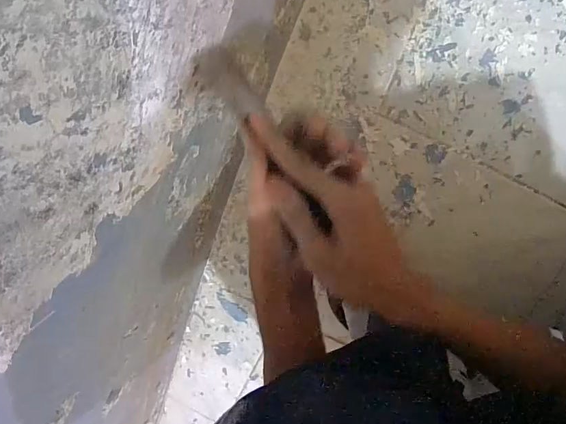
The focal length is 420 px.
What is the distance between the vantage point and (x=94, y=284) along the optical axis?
0.279 metres

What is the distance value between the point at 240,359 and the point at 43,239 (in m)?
0.490

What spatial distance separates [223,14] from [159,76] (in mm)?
73

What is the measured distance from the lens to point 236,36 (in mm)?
309

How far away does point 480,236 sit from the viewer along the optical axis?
1.509 ft

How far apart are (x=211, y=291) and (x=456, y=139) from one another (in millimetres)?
389

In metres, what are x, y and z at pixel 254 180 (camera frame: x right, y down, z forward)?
(-0.020, -0.022, 0.295)

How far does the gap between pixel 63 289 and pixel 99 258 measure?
3.8 cm

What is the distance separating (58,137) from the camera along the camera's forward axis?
17.4 centimetres

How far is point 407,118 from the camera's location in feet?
1.443

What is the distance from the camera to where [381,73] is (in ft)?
1.412

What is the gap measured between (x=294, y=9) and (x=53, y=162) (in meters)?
0.315

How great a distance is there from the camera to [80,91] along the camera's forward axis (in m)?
0.174

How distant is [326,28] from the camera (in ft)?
1.399

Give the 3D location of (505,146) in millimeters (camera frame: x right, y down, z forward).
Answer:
(249, -68, 420)

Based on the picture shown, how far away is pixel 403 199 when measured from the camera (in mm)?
473

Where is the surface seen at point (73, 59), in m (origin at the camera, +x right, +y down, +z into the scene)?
(-0.091, -0.064, 0.157)
